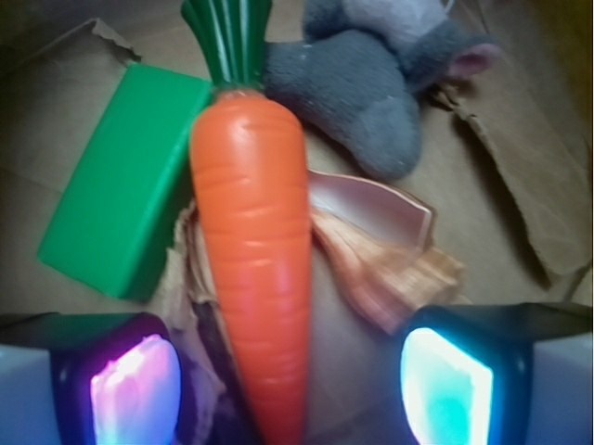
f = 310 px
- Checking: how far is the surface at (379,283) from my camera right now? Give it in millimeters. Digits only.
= 71
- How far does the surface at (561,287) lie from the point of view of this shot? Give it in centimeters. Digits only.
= 9.9
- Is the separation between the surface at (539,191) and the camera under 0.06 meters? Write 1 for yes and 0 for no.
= 0
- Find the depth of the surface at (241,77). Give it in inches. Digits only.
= 2.9
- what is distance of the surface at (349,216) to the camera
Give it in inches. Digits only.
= 3.2
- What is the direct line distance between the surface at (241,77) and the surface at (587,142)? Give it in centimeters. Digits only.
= 14.4
